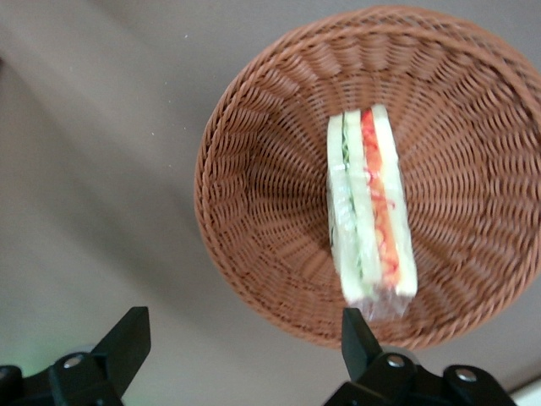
[request] Let me know if the sandwich or the basket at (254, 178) is nearer to the fingertips.
[reply] The sandwich is closer.
